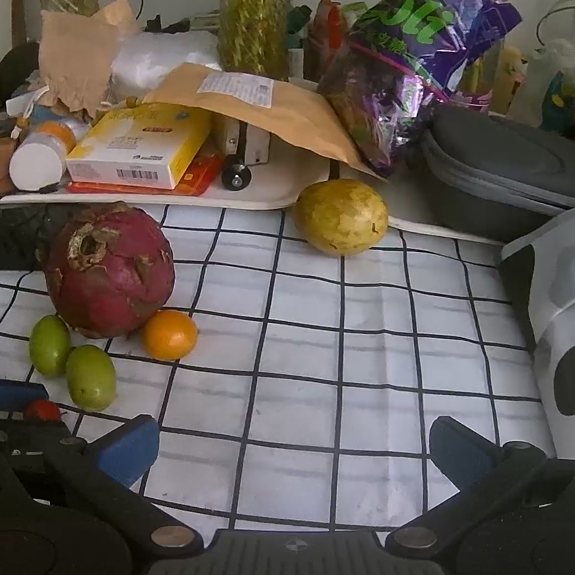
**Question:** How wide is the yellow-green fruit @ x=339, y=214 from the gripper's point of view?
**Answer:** 63 millimeters

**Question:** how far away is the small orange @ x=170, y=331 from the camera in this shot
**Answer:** 217 millimeters

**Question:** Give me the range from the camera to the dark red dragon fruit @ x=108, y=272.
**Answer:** 191 millimeters

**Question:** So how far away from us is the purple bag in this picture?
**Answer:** 275 millimeters

